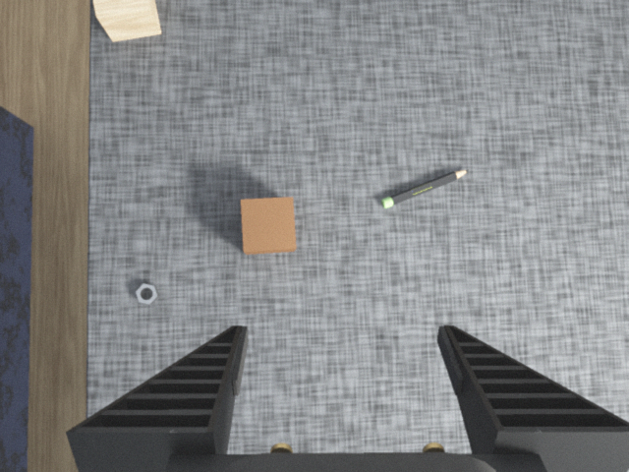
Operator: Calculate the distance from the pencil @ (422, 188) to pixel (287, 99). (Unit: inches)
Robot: 5.8 in
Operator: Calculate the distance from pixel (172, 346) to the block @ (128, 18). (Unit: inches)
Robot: 11.0 in
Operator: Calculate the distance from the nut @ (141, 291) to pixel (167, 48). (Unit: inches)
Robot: 8.7 in
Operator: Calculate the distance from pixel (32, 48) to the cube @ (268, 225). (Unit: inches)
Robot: 39.7 in
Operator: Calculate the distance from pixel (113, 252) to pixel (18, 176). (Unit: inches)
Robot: 29.3 in
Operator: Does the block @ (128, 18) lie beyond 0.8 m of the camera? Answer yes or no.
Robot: no
